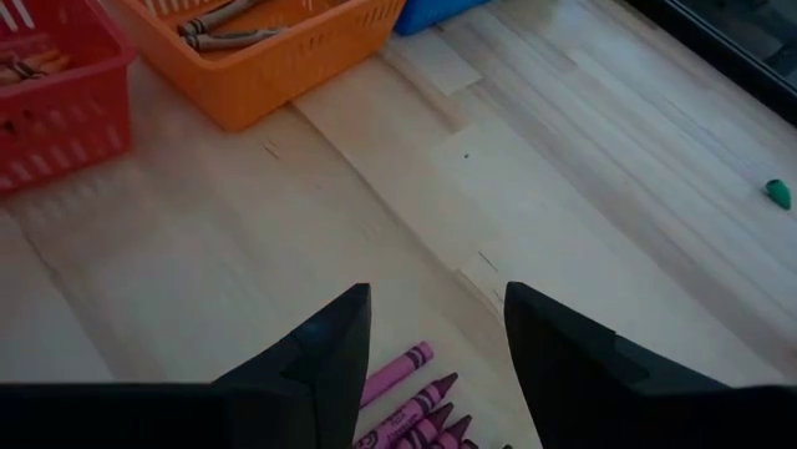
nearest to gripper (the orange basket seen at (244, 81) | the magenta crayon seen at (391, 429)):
the magenta crayon
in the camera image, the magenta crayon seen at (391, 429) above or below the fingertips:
below
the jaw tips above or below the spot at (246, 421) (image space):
above
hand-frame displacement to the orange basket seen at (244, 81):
left 83 mm; up 53 mm; forward 97 mm
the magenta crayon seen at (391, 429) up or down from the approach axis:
down
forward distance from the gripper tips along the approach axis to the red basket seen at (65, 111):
60 mm
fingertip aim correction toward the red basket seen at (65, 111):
left 138 mm; up 43 mm
